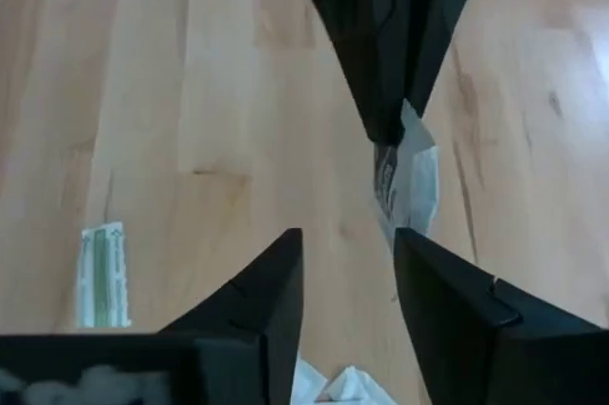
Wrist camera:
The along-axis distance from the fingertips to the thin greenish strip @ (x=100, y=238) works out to 9.4 centimeters.
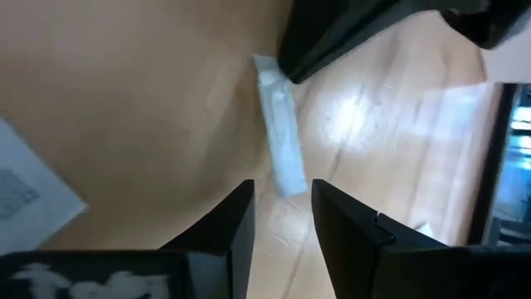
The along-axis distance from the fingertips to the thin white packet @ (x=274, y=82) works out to 2.9 centimeters.
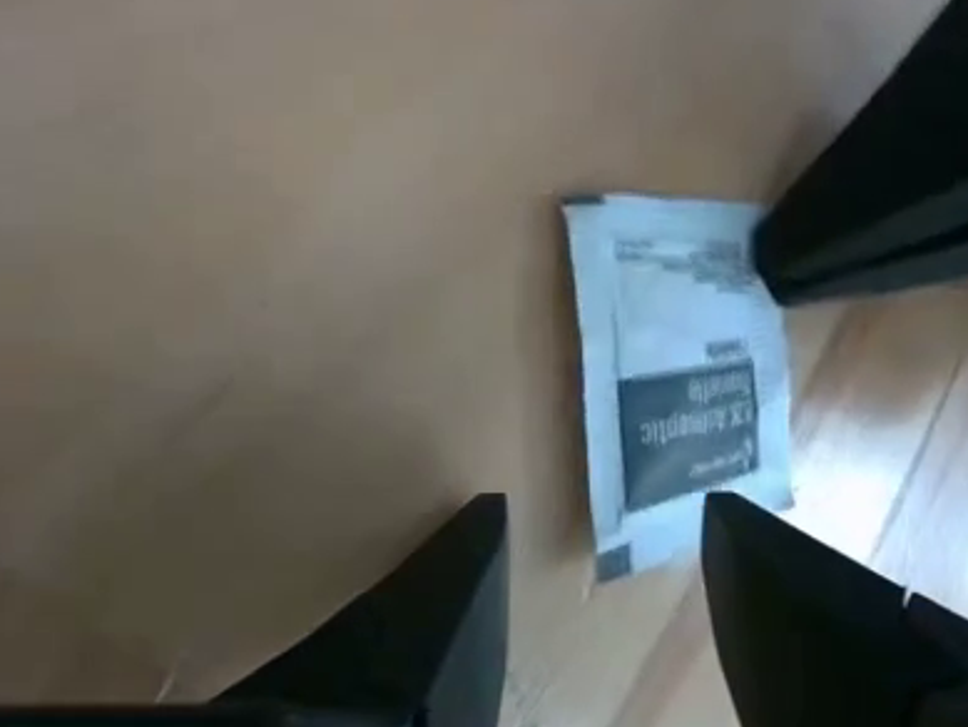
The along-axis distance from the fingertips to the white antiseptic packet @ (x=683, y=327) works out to 3.1 centimeters.
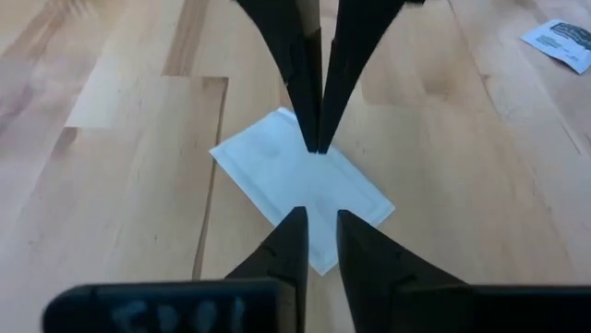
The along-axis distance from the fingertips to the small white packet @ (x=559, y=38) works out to 16.4 centimeters.
